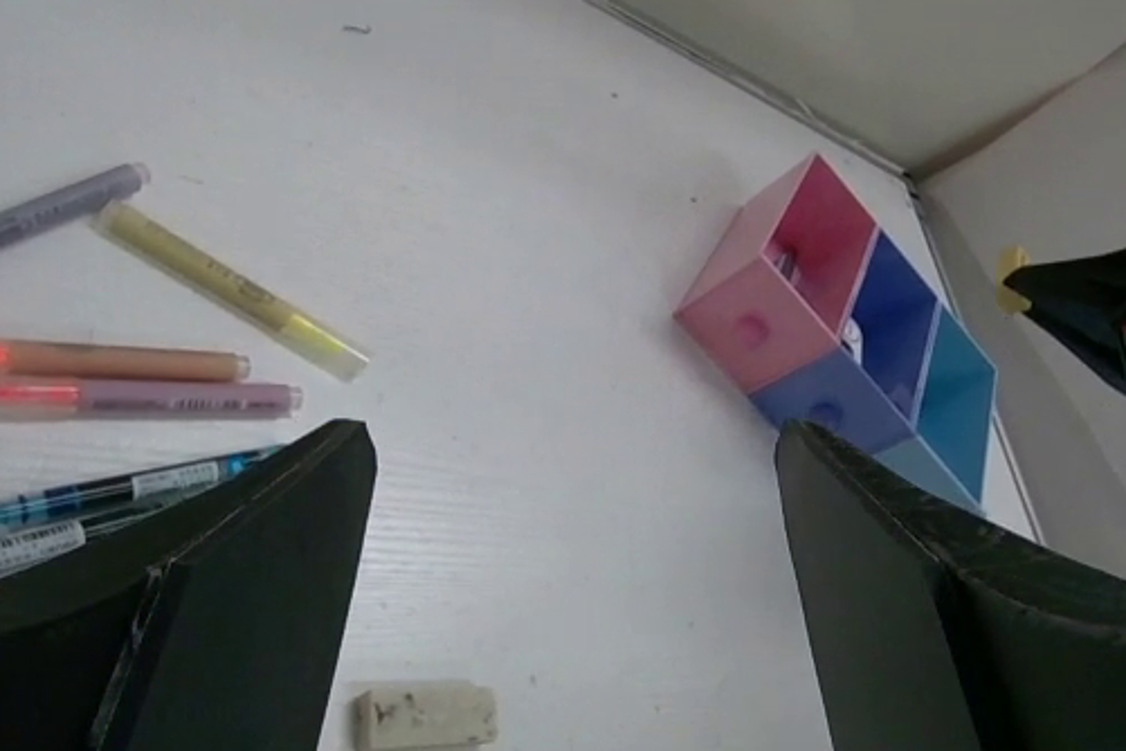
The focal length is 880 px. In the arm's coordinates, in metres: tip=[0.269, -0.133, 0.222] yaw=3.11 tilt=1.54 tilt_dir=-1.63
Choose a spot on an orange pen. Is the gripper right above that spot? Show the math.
Orange pen: at (86, 363)
Going straight down, the gripper lands at: (175, 699)
Gap right in the picture ≈ -0.063 m
Gap up in the picture ≈ 0.099 m
Picture right, in the arm's axes = (cos(yaw), sin(yaw)) = (cos(3.11), sin(3.11)) = (-1.000, 0.032)
Picture up, in the arm's axes = (-sin(yaw), cos(yaw)) = (-0.032, -1.000)
Move = gap right * picture right + gap up * picture up = -0.063 * (-1.000, 0.032) + 0.099 * (-0.032, -1.000) = (0.060, -0.101) m
Goal = tip + move = (0.269, -0.133) + (0.060, -0.101) = (0.329, -0.234) m
Length of the move = sqrt(0.060^2 + (-0.101)^2) = 0.117 m
Lined up (within 0.02 m)? 0.117 >= 0.02, so no
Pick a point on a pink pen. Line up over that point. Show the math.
Pink pen: at (131, 399)
Going straight down, the gripper lands at: (175, 699)
Gap right in the picture ≈ -0.045 m
Gap up in the picture ≈ 0.092 m
Picture right, in the arm's axes = (cos(yaw), sin(yaw)) = (cos(3.11), sin(3.11)) = (-1.000, 0.032)
Picture up, in the arm's axes = (-sin(yaw), cos(yaw)) = (-0.032, -1.000)
Move = gap right * picture right + gap up * picture up = -0.045 * (-1.000, 0.032) + 0.092 * (-0.032, -1.000) = (0.042, -0.093) m
Goal = tip + move = (0.269, -0.133) + (0.042, -0.093) = (0.311, -0.226) m
Length of the move = sqrt(0.042^2 + (-0.093)^2) = 0.102 m
Already lined up (within 0.02 m)? 0.102 >= 0.02, so no
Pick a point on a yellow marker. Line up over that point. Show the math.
Yellow marker: at (230, 291)
Going straight down, the gripper lands at: (175, 699)
Gap right in the picture ≈ -0.025 m, ignoring height (the point only appears right of the landing spot because of the viewpoint)
Gap up in the picture ≈ 0.152 m
Picture right, in the arm's axes = (cos(yaw), sin(yaw)) = (cos(3.11), sin(3.11)) = (-1.000, 0.032)
Picture up, in the arm's axes = (-sin(yaw), cos(yaw)) = (-0.032, -1.000)
Move = gap right * picture right + gap up * picture up = -0.025 * (-1.000, 0.032) + 0.152 * (-0.032, -1.000) = (0.020, -0.153) m
Goal = tip + move = (0.269, -0.133) + (0.020, -0.153) = (0.289, -0.286) m
Length of the move = sqrt(0.020^2 + (-0.153)^2) = 0.154 m
Already lined up (within 0.02 m)? 0.154 >= 0.02, so no
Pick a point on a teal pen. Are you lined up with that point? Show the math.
Teal pen: at (95, 498)
Going straight down, the gripper lands at: (175, 699)
Gap right in the picture ≈ -0.045 m
Gap up in the picture ≈ 0.055 m
Picture right, in the arm's axes = (cos(yaw), sin(yaw)) = (cos(3.11), sin(3.11)) = (-1.000, 0.032)
Picture up, in the arm's axes = (-sin(yaw), cos(yaw)) = (-0.032, -1.000)
Move = gap right * picture right + gap up * picture up = -0.045 * (-1.000, 0.032) + 0.055 * (-0.032, -1.000) = (0.043, -0.056) m
Goal = tip + move = (0.269, -0.133) + (0.043, -0.056) = (0.312, -0.189) m
Length of the move = sqrt(0.043^2 + (-0.056)^2) = 0.071 m
Lined up (within 0.02 m)? 0.071 >= 0.02, so no
